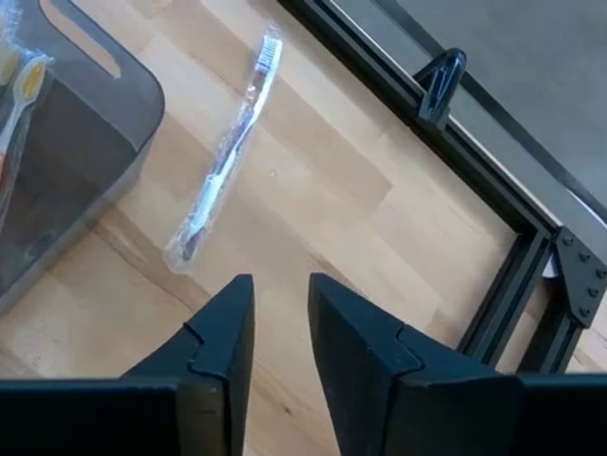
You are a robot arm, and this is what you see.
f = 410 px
### Tell me the distance between the camera and the dark-handled wrapped toothbrush.
Somewhere near 29.0 centimeters.

### Tell me the distance between the camera and the black frame rail.
Somewhere near 31.9 centimeters.

### gripper to the black frame rail: go left or go right?
I'd say right.

### Tell me the sideways offset of the dark-handled wrapped toothbrush relative to the end effector.
2.9 centimeters left or so.

